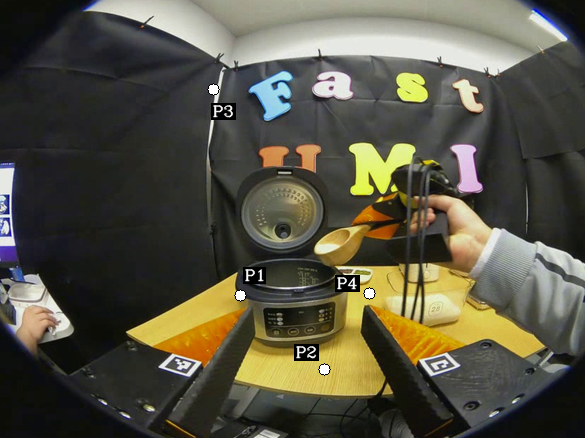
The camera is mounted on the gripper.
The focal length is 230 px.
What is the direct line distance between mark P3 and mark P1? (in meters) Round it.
1.32 m
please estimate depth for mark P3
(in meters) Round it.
1.09 m
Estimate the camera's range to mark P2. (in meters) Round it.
0.29 m
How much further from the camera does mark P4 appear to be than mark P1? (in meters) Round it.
0.28 m
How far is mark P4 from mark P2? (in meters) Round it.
0.40 m
